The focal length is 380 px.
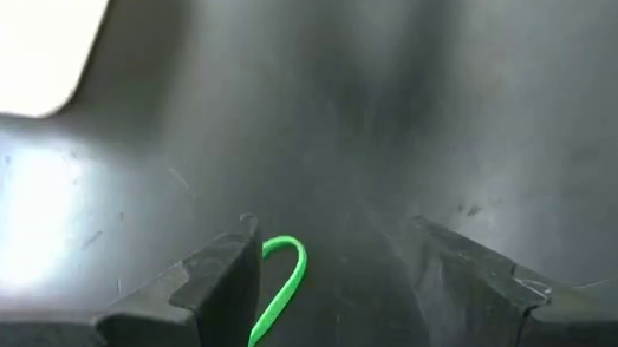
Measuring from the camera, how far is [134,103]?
0.226 meters

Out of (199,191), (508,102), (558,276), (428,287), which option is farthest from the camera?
(199,191)

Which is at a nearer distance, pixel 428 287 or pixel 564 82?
pixel 428 287

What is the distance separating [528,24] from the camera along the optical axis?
18.8cm

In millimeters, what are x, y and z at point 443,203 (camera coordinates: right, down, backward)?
(60, 14, -174)

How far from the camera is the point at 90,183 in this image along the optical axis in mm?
217

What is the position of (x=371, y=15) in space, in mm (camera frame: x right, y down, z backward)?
(34, -86, -208)

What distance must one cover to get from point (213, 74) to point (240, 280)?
0.553ft

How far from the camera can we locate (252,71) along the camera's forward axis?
215 mm

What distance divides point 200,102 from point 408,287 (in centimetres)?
14.7

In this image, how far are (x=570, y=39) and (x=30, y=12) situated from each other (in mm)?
275

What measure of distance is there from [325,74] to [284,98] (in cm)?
2.5

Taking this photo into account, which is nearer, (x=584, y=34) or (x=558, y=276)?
(x=558, y=276)

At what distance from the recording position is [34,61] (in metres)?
0.205

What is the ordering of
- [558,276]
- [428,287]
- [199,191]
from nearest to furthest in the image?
[428,287]
[558,276]
[199,191]

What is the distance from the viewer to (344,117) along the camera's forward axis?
19.5 cm

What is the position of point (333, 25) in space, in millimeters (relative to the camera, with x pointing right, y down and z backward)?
(14, -83, -212)

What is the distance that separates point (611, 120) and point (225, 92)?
0.187 m

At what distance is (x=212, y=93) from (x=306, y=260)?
0.108 metres

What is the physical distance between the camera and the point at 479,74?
18.6cm

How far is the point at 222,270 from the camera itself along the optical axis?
2.78 inches

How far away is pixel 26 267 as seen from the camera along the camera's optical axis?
0.689 feet

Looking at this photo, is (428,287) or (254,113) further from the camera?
(254,113)
